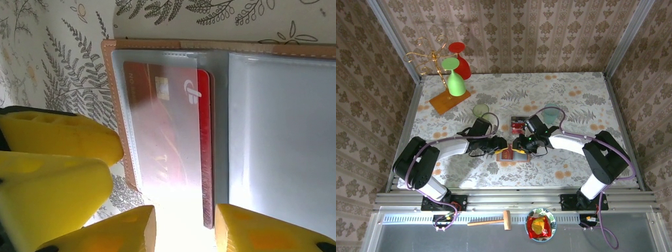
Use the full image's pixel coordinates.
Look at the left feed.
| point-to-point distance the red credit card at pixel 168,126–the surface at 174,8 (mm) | 55 |
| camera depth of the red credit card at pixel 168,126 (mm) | 130 |
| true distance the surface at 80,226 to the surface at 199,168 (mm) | 58 |
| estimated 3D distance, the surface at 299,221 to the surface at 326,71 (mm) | 59 |
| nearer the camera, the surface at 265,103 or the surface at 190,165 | surface at 265,103 |
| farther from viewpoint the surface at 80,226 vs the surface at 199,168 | surface at 199,168 |
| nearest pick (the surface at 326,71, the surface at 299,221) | surface at 326,71 |
